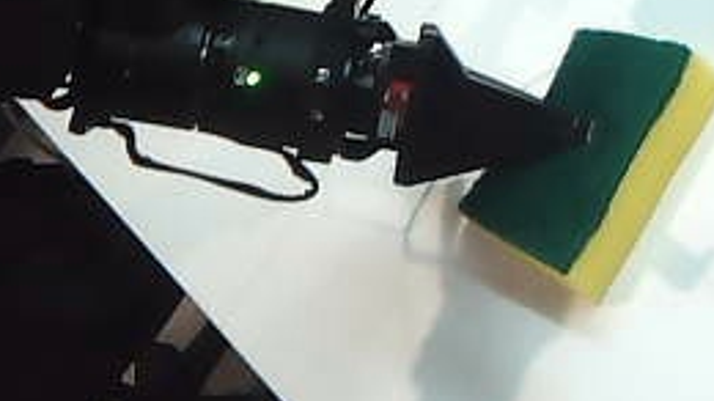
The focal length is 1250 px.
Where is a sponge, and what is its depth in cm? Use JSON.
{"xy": [575, 207], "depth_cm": 47.9}
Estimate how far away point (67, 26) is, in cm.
45.2
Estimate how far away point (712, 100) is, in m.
0.500
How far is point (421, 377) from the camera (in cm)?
53.6
